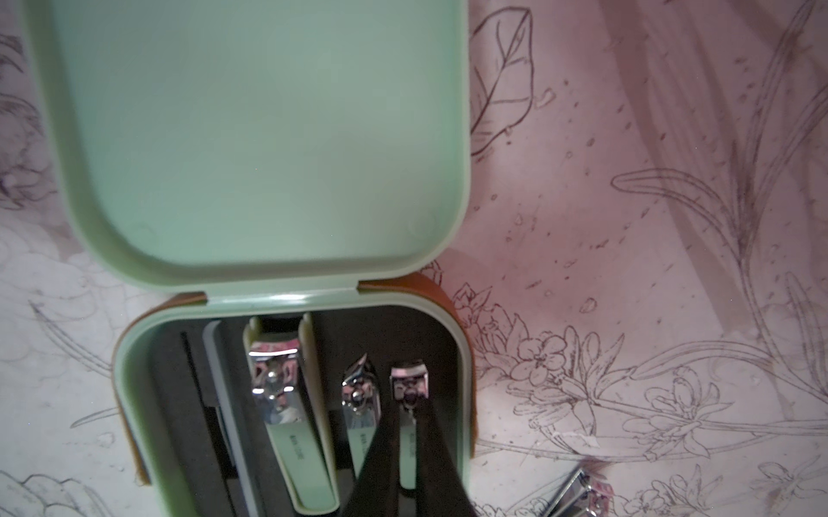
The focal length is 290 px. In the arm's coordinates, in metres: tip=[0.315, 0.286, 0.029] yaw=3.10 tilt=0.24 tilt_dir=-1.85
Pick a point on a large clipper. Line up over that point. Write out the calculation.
Large clipper: at (286, 403)
Going straight down, the gripper lands at: (407, 379)
Offset right in the image ≈ -0.037 m
Offset up in the image ≈ 0.008 m, after correcting for the viewing angle (in raw pixels, the point is below the landing spot)
Image right, in the arm's axes = (cos(yaw), sin(yaw)) = (cos(3.10), sin(3.10)) = (-0.999, 0.042)
Image up, in the arm's axes = (-sin(yaw), cos(yaw)) = (-0.042, -0.999)
Move = offset right × image right + offset up × image up = -0.037 × (-0.999, 0.042) + 0.008 × (-0.042, -0.999) = (0.037, -0.010) m
New position = tip + move = (0.315, 0.286) + (0.037, -0.010) = (0.352, 0.276) m
Length of the move = √(0.037² + (-0.010)²) = 0.038 m
Lined up before moving (within 0.02 m)? 0.038 ≥ 0.02, so no
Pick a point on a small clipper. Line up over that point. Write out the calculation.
Small clipper: at (409, 380)
Going straight down, the gripper lands at: (407, 379)
Offset right in the image ≈ 0.000 m
Offset up in the image ≈ 0.012 m
Image right, in the arm's axes = (cos(yaw), sin(yaw)) = (cos(3.10), sin(3.10)) = (-0.999, 0.042)
Image up, in the arm's axes = (-sin(yaw), cos(yaw)) = (-0.042, -0.999)
Move = offset right × image right + offset up × image up = 0.000 × (-0.999, 0.042) + 0.012 × (-0.042, -0.999) = (-0.001, -0.012) m
New position = tip + move = (0.315, 0.286) + (-0.001, -0.012) = (0.314, 0.274) m
Length of the move = √((-0.001)² + (-0.012)²) = 0.012 m
Lined up before moving (within 0.02 m)? 0.012 < 0.02, so yes
